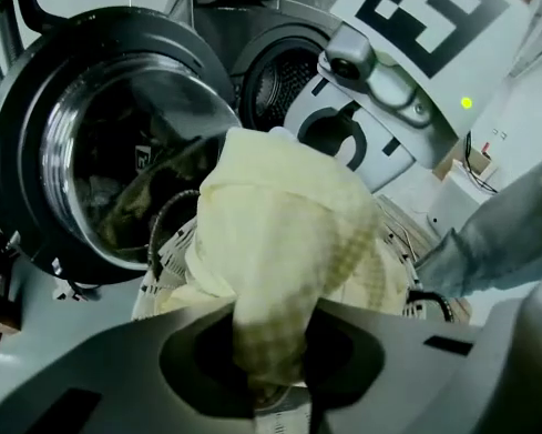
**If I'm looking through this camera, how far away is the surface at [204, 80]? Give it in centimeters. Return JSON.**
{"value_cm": 22.4}

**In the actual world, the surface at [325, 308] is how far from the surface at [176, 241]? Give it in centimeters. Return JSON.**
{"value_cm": 21.4}

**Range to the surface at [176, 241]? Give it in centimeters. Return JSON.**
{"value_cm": 21.6}

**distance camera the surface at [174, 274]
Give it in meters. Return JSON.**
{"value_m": 0.224}

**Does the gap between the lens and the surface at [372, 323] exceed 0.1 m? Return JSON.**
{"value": false}

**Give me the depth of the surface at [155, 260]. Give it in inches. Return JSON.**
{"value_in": 7.3}

